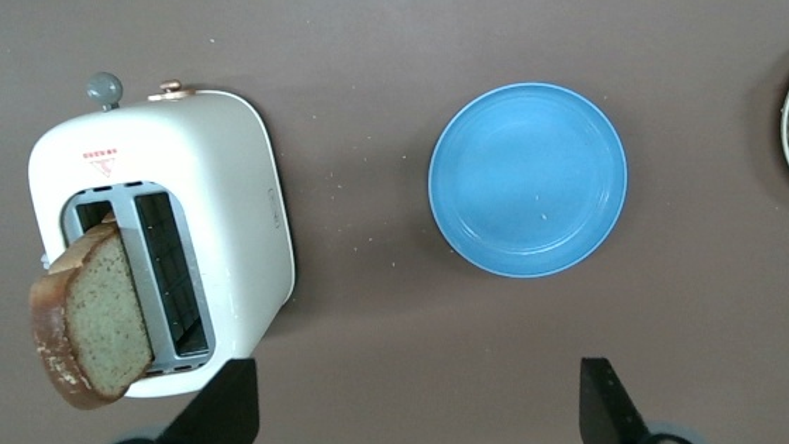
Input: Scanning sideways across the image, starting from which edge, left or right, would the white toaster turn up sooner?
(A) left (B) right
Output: A
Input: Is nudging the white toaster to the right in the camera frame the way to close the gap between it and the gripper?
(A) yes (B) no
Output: A
